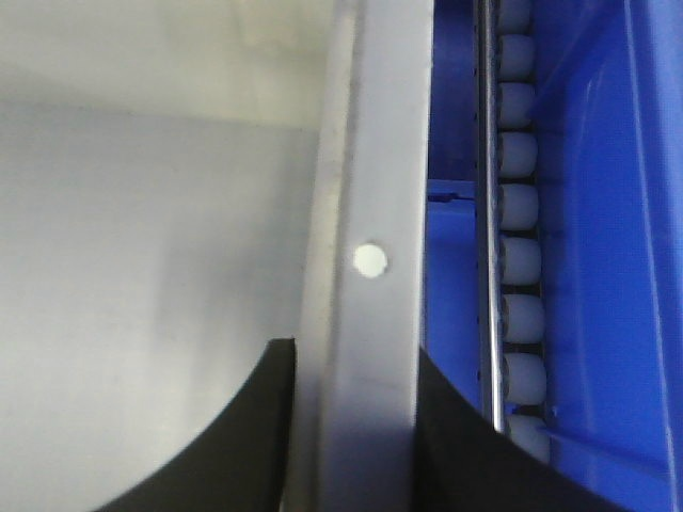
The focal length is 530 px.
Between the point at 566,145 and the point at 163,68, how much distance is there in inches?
8.60

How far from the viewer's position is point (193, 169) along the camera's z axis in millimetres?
296

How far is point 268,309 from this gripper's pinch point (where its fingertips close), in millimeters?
187

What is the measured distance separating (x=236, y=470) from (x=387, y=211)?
0.045m

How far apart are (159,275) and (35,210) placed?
79 millimetres

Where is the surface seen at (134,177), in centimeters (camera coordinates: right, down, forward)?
(-11.3, -3.4, 29.7)

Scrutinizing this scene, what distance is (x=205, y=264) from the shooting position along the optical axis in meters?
0.293

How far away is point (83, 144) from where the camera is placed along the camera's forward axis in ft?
0.987

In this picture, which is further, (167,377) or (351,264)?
(167,377)

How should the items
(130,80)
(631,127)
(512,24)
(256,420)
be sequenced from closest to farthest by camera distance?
(256,420) → (631,127) → (130,80) → (512,24)

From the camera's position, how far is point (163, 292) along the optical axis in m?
0.286

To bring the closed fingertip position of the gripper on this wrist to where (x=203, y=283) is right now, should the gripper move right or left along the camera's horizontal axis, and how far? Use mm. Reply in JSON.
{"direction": "left", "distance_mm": 74}

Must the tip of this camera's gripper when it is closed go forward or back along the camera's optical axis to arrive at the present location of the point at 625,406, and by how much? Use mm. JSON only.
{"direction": "forward", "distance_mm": 100}

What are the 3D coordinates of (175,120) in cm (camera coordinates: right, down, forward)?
(-9.1, -6.7, 29.9)

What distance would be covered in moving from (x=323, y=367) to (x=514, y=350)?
0.262 m

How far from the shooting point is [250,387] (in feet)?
0.298

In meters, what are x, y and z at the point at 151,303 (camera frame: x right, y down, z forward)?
(-0.099, 0.034, 0.283)

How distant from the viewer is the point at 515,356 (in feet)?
1.016

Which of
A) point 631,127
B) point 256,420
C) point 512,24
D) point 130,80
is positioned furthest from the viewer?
point 512,24

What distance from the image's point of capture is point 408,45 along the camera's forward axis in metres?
0.096

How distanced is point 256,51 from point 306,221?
0.365 ft

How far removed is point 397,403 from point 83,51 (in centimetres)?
24.3

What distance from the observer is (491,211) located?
32.5 cm

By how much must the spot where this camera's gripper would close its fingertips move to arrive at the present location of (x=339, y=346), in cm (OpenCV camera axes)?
(0.0, -1.3, -3.7)

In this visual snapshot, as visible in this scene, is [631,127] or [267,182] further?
[267,182]

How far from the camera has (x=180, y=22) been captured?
0.228 metres
